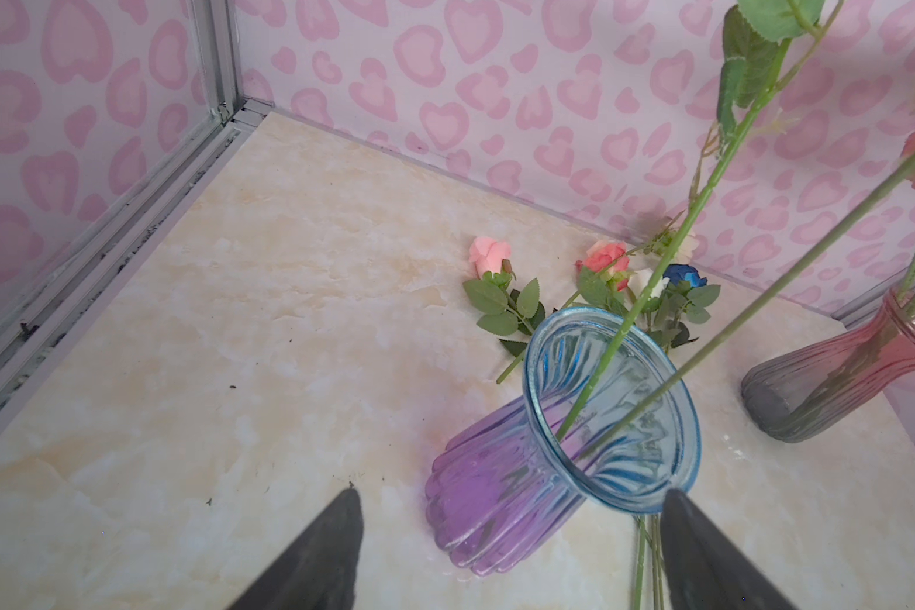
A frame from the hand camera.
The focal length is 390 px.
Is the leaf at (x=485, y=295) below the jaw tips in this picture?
No.

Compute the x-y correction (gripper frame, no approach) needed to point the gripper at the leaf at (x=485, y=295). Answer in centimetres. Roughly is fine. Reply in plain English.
The alignment correction needed for the leaf at (x=485, y=295) in the end effector's frame is 2 cm to the left and 13 cm down.

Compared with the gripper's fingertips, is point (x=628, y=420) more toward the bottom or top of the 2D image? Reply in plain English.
Point (x=628, y=420) is closer to the top edge than the gripper's fingertips.

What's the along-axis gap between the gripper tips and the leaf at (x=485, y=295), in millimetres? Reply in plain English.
In the pointing direction, the distance still to close between the jaws and the leaf at (x=485, y=295) is 352 mm.

